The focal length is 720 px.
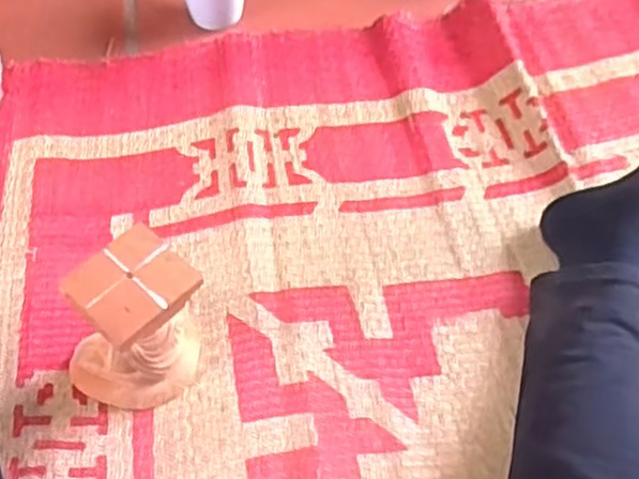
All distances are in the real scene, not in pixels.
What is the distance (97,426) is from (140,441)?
40 millimetres

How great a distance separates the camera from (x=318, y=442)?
0.606 m

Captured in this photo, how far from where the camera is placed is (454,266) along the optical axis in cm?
71.9

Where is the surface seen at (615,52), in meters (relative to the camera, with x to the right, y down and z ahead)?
(0.341, -0.216, 0.887)

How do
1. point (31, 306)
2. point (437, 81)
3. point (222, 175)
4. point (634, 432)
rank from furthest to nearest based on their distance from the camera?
point (437, 81), point (222, 175), point (31, 306), point (634, 432)

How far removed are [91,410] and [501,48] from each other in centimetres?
60.3

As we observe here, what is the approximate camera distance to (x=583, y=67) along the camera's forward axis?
0.872m

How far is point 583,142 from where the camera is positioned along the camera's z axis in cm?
80.8

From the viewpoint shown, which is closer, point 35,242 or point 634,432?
point 634,432

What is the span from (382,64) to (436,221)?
0.733 feet

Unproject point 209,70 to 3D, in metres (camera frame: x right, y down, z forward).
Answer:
(-0.133, -0.201, 0.858)

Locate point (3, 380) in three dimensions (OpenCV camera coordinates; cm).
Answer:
(-28.2, 12.6, 61.6)

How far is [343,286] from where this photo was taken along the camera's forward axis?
0.701 metres

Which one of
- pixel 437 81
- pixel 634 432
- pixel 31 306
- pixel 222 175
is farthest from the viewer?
pixel 437 81

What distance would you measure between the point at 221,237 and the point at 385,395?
0.742ft

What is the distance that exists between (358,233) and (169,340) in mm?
248

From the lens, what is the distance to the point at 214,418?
617 millimetres

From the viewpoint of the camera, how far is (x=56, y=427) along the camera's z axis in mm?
596

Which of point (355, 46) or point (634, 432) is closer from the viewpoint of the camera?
point (634, 432)

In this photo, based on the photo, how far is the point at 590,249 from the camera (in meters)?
0.678

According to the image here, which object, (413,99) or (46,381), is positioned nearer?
(46,381)

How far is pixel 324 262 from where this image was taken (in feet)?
2.345

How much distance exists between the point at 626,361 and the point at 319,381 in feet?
0.815
